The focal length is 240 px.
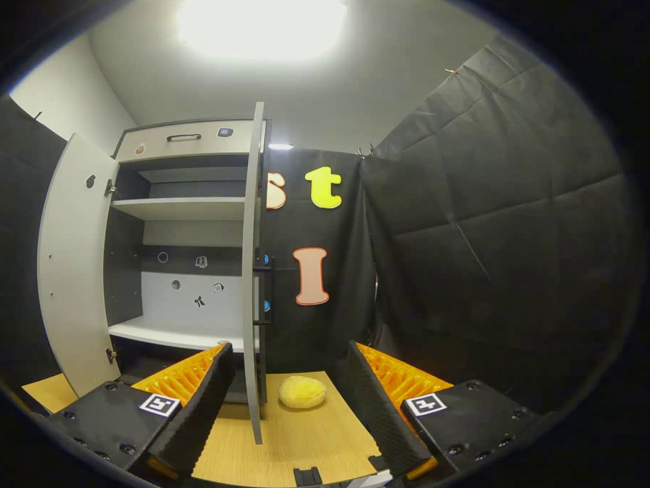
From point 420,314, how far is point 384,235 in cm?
12.6

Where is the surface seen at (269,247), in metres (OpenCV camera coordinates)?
(-0.076, 0.006, 0.310)

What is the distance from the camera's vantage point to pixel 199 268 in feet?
0.695

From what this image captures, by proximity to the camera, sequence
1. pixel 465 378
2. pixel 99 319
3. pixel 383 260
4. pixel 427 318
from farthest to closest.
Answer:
pixel 383 260 → pixel 427 318 → pixel 465 378 → pixel 99 319

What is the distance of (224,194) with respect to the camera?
0.231 meters

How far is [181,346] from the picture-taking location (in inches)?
5.48

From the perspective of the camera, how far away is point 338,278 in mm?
330

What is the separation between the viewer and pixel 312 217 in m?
0.340

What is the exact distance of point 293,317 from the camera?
0.300 metres

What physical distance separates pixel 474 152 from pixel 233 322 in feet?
1.007

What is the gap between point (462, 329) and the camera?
0.584 ft

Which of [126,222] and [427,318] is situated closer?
[126,222]

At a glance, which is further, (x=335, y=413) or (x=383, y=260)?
(x=383, y=260)

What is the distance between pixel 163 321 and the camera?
0.185 meters

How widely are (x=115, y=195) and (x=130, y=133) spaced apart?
0.252 feet

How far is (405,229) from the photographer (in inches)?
10.35

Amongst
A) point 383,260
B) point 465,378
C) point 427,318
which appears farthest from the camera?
point 383,260

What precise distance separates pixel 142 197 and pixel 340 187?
0.287 meters

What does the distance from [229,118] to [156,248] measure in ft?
0.560

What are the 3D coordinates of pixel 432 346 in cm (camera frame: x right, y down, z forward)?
(12.1, 12.3, 20.9)

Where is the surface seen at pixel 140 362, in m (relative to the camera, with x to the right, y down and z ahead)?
(-0.177, 0.134, 0.143)

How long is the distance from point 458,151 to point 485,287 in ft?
0.481

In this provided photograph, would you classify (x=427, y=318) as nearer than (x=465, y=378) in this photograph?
No
